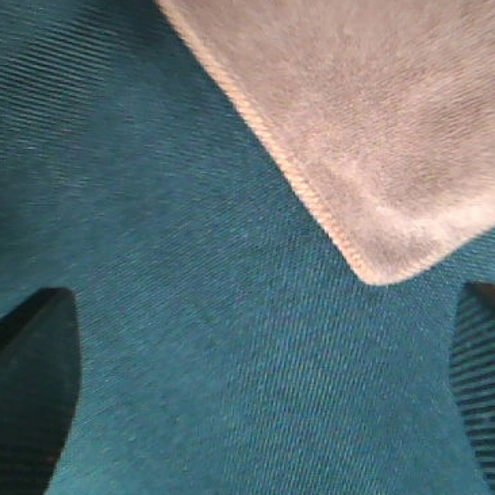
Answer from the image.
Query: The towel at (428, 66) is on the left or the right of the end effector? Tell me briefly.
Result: Right, no doubt.
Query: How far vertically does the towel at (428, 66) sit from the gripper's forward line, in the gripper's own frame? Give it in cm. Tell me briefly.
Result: About 2.6 centimeters up.
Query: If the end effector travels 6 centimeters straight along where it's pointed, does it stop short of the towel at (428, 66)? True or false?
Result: True
